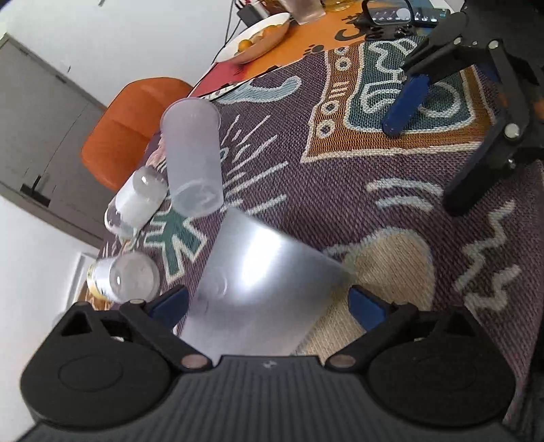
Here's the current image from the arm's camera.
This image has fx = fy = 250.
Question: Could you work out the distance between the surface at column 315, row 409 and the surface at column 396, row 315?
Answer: 54 millimeters

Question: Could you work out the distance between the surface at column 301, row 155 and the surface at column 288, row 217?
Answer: 65 millimeters

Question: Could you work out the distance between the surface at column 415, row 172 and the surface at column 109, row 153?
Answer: 806 millimeters

